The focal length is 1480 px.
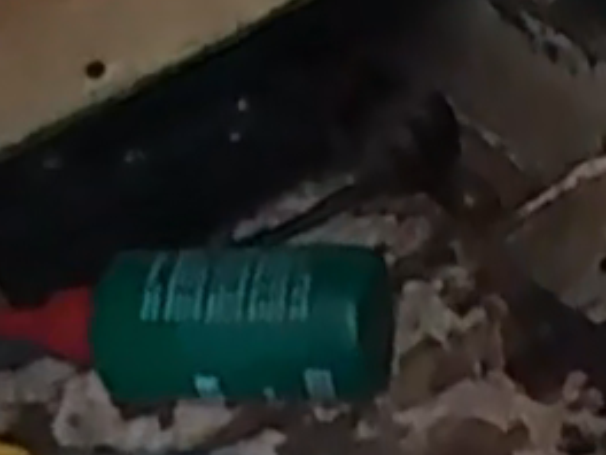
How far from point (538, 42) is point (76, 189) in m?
0.195

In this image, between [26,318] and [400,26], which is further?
[400,26]

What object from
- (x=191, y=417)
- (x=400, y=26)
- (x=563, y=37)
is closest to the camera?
(x=191, y=417)

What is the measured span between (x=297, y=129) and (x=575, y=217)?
12.6cm

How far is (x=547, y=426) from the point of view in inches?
15.47

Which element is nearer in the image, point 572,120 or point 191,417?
point 191,417

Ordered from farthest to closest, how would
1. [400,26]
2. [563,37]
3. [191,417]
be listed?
1. [400,26]
2. [563,37]
3. [191,417]

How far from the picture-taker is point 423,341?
42.6cm

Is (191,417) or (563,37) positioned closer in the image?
(191,417)

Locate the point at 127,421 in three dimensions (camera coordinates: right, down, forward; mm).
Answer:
(-47, 53, 423)

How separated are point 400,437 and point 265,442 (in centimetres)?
3.7

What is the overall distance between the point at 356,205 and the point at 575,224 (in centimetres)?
12.7

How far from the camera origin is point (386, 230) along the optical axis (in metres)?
0.461

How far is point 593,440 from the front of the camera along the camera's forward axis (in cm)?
38.6

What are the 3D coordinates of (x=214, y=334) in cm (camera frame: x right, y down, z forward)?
(-2.2, 2.7, 39.3)

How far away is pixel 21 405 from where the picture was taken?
0.434m

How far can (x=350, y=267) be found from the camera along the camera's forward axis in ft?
1.317

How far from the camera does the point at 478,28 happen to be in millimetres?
600

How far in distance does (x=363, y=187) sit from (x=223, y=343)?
9.5 centimetres

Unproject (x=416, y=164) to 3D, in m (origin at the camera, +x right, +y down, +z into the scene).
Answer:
(0.046, -0.026, 0.605)

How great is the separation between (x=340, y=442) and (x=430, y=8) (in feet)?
0.856

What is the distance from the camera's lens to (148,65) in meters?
0.489

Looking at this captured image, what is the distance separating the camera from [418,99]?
0.627 metres
